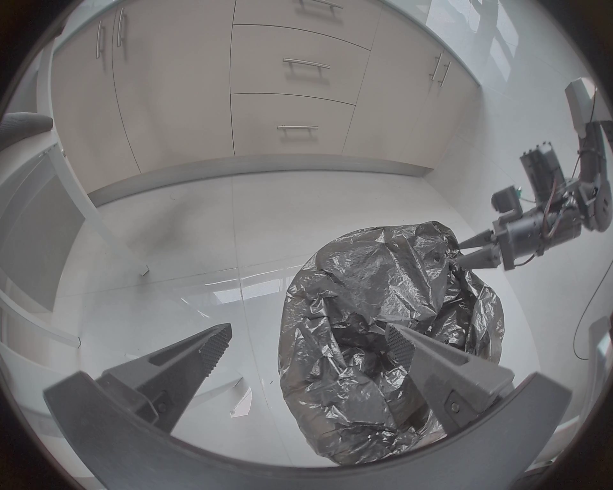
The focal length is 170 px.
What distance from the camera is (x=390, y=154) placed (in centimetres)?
74.5

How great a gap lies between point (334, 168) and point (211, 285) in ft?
2.475

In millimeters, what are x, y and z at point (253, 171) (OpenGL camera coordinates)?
(-238, 330, -679)

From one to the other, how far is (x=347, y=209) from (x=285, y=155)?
352 millimetres

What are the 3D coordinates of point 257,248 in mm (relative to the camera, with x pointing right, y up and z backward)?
(-140, -10, -460)

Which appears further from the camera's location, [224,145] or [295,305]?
[224,145]

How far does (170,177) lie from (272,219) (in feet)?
1.651

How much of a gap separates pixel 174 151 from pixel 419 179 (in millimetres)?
1403

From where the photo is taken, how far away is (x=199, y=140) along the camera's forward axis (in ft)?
1.466

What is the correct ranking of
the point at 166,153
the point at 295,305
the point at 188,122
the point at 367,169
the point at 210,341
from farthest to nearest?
the point at 367,169 > the point at 166,153 > the point at 188,122 > the point at 295,305 > the point at 210,341

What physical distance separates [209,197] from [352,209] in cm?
55.2

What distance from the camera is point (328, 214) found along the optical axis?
0.589 meters

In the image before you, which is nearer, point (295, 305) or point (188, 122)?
point (295, 305)

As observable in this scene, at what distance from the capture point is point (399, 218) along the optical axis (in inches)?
25.79

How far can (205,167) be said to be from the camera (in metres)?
0.580

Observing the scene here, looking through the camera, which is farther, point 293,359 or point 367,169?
point 367,169

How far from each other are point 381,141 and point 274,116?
1.673ft

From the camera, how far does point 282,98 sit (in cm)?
42.9

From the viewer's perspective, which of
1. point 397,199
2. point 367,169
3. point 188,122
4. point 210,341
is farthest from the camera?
point 367,169

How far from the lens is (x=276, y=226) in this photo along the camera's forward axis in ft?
1.699

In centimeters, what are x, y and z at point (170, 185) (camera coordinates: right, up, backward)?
(-59.0, 26.2, -57.0)

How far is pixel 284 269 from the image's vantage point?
435mm

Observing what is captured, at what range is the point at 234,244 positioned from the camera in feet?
1.493
